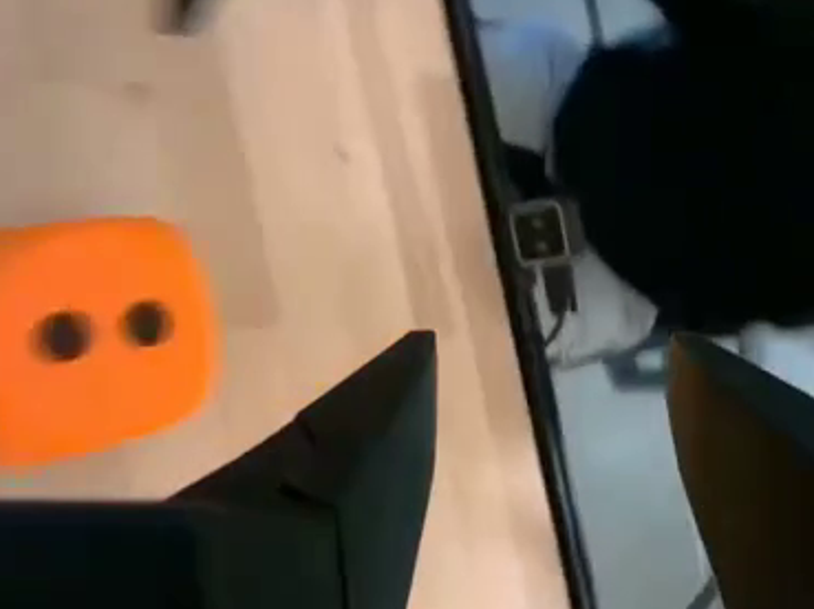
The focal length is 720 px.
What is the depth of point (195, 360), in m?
0.277
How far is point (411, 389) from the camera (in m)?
0.083
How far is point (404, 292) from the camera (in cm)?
44.6
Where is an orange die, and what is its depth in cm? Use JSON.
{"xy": [80, 365], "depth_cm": 24.9}
